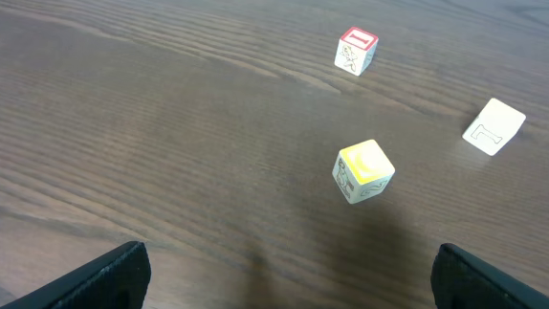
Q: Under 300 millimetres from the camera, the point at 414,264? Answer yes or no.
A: yes
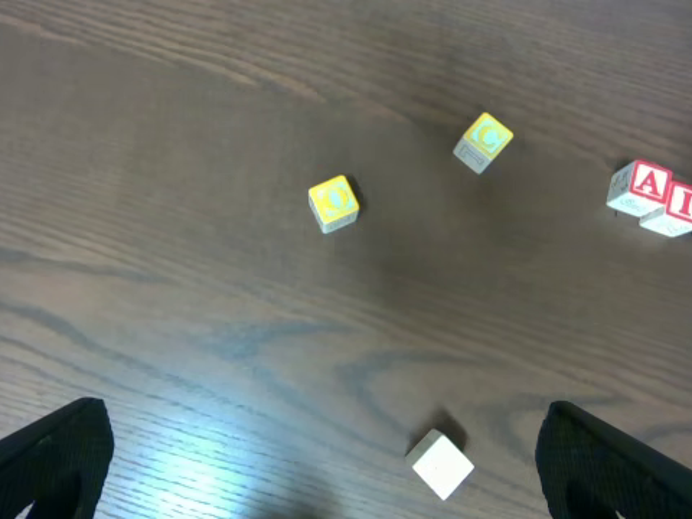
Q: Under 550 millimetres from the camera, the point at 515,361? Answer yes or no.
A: yes
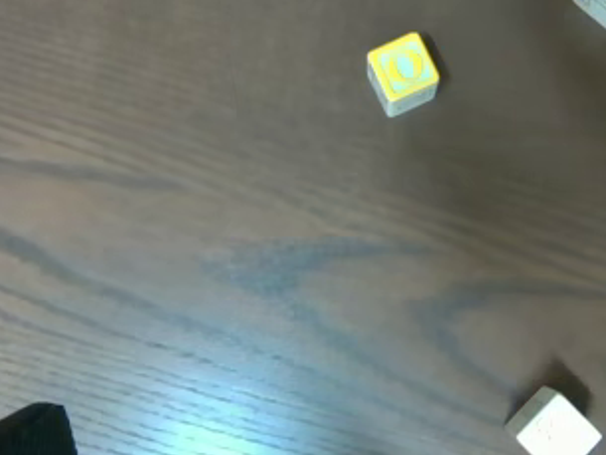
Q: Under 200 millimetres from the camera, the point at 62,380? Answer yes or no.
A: no
